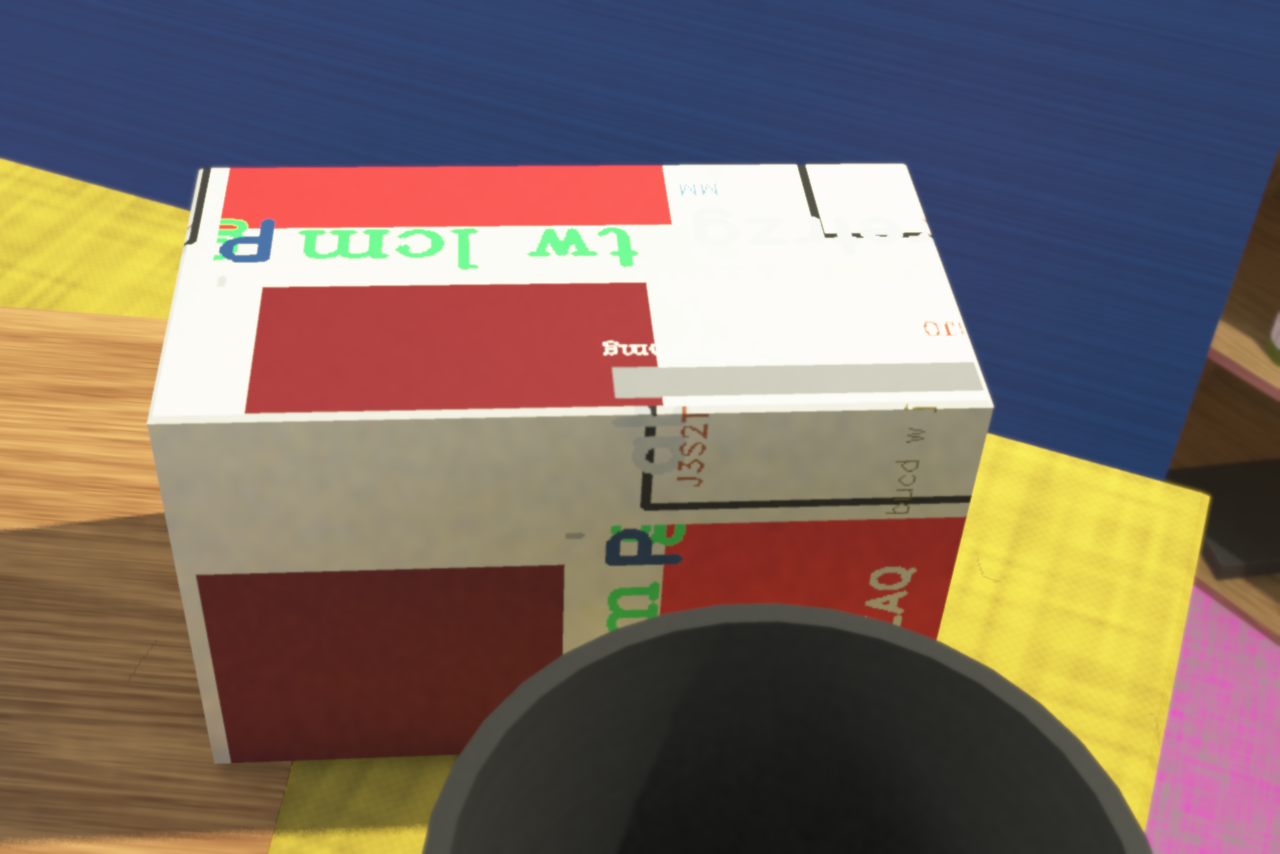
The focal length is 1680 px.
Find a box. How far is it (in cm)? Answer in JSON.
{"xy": [541, 427], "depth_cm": 24.4}
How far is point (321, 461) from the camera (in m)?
0.245
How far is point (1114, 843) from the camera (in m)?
0.186
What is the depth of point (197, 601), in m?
0.262
